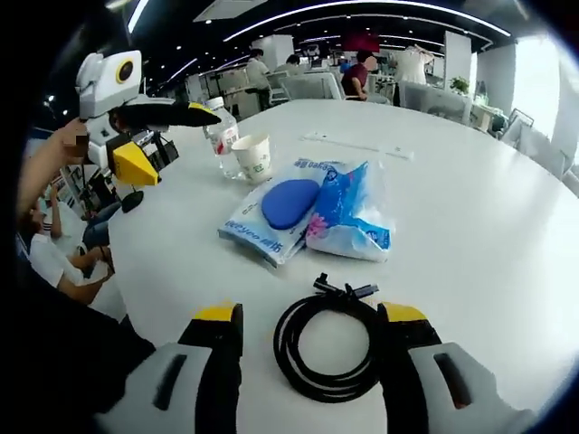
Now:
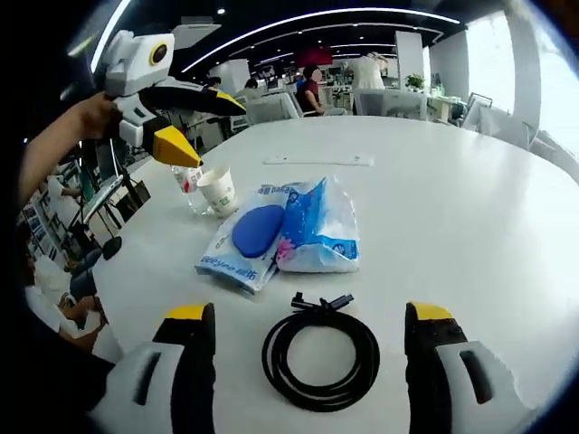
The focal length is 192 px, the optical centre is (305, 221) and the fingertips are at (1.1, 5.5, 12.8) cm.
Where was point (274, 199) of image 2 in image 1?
[310, 174]
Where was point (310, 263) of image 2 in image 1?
[340, 245]
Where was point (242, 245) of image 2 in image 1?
[270, 215]
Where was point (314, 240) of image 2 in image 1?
[350, 222]
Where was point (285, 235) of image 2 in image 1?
[318, 212]
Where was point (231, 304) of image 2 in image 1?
[250, 274]
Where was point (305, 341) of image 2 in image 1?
[320, 325]
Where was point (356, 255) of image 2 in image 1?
[388, 245]
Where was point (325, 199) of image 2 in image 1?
[364, 183]
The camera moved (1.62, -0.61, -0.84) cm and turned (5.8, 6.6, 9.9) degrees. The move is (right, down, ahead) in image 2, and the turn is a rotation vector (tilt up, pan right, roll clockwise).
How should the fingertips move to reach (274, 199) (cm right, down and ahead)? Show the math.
Match in image 1: (310, 174)
Lens distortion: small
Corrected for the turn = (310, 174) rotated by (-5.8, -6.6, -9.9) degrees = (282, 196)
Parallax in x = 282 - 274 = 8 px, too small to triangulate
Depth ≈ 35.7 cm
Right of the camera = (x - centre x) · depth / focal length = (274 - 305) · 35.7 / 192 = -5.8 cm
Down from the camera = (y - centre y) · depth / focal length = (199 - 221) · 35.7 / 192 = -4.1 cm
From the fingertips = (right, down, depth) - fingertips = (-5.8, -4.1, 35.7) - (1.1, 5.5, 12.8) = (-6.9, -9.6, 22.9) cm
Between the fingers? no
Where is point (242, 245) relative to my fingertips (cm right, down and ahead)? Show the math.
Match in image 1: (270, 215)
Lens distortion: small
Corrected for the turn = (270, 215) rotated by (-5.8, -6.6, -9.9) degrees = (248, 243)
Parallax in x = 248 - 242 = 6 px, too small to triangulate
Depth ≈ 27.8 cm
Right of the camera ≈ -9.6 cm
Down from the camera ≈ 3.7 cm
From the fingertips = (right, down, depth) - fingertips = (-9.6, 3.7, 27.8) - (1.1, 5.5, 12.8) = (-10.7, -1.8, 15.0) cm
Between the fingers? no
